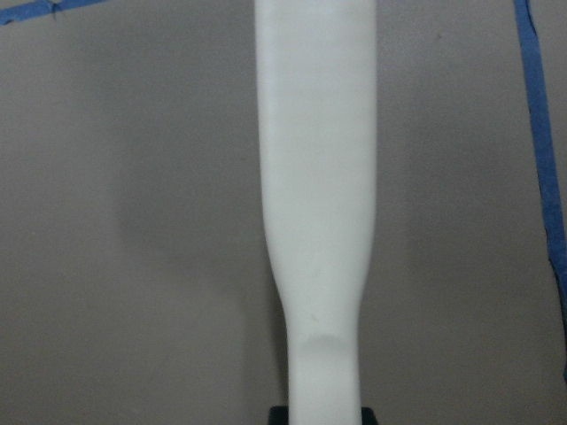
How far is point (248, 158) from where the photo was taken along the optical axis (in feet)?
0.79

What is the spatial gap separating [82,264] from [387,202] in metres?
0.19

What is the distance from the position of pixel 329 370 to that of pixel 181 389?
0.558ft

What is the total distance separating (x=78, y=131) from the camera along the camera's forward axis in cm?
25.3

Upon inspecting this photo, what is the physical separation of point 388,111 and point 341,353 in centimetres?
15.7

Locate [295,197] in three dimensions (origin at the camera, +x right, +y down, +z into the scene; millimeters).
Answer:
(3, -4, 111)

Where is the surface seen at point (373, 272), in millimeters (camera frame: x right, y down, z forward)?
(51, 35, 236)

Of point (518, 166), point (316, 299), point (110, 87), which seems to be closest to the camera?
point (316, 299)

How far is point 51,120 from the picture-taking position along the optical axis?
0.836 feet

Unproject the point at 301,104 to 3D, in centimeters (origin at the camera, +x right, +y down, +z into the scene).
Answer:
(0.5, -2.9, 10.9)

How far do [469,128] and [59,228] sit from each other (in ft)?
0.82

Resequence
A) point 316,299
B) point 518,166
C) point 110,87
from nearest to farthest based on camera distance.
1. point 316,299
2. point 518,166
3. point 110,87

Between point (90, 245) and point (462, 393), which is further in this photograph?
point (90, 245)

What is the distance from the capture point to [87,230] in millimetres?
255

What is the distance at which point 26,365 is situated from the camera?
263mm

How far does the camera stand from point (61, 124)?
254 mm

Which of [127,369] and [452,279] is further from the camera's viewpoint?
[127,369]

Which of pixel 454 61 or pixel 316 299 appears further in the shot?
pixel 454 61

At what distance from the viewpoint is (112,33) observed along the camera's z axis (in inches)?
9.76

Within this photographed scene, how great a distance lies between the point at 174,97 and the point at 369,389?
0.680 ft

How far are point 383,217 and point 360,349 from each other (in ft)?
0.26

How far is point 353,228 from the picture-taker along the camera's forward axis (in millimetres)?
113

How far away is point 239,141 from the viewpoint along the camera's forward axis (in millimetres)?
242
